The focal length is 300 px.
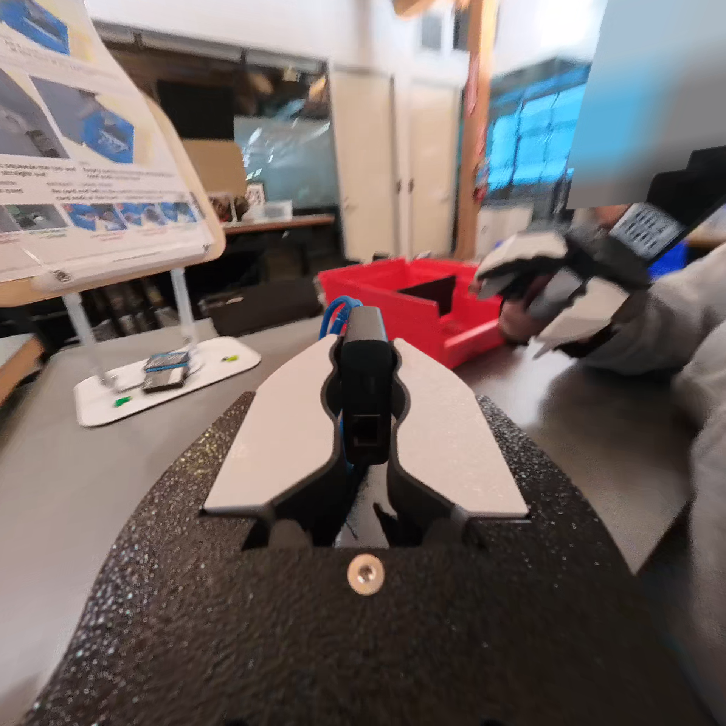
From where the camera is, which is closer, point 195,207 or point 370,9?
point 195,207

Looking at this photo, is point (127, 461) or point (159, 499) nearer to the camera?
point (159, 499)

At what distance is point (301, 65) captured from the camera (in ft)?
11.25

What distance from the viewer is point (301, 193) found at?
389.9cm

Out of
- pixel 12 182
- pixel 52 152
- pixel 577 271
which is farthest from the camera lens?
pixel 52 152

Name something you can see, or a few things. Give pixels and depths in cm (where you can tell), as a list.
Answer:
- instruction sheet (90, 165): 35.5 cm
- red bin (412, 302): 37.2 cm
- switch (367, 393): 11.2 cm
- table (165, 463)

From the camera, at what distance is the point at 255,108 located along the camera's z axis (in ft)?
10.98

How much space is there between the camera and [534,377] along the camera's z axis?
381 millimetres

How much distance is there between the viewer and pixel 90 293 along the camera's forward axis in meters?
1.44

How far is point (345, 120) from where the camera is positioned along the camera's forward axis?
3871mm

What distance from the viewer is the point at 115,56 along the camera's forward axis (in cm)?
276.1

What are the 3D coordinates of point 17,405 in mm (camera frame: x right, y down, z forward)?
(-467, 58, 412)

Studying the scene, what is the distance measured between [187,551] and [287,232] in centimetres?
197.3

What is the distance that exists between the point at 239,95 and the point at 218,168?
8.695 feet

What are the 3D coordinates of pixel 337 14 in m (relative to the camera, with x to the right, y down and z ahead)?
(-0.279, -3.863, 3.377)

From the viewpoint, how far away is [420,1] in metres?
3.40

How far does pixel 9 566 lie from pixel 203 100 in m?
1.71

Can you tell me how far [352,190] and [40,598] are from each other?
4778 mm
